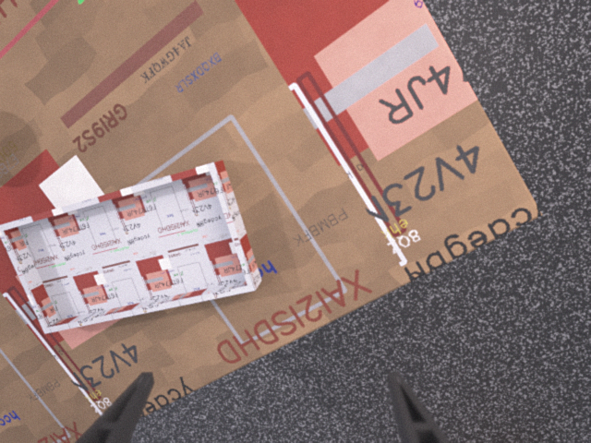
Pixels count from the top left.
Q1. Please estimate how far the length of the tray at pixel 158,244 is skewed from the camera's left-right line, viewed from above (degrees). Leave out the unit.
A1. 16

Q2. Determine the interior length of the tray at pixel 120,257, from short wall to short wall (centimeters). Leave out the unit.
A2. 18.9

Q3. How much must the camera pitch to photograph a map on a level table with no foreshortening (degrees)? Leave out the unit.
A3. 17

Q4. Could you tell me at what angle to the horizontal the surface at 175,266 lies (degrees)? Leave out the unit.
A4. 0

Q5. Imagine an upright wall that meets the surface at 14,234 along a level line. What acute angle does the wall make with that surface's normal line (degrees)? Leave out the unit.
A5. 90

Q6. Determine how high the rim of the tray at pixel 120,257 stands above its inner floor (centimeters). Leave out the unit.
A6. 1.4

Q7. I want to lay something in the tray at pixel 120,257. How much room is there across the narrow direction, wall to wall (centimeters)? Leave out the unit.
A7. 9.0

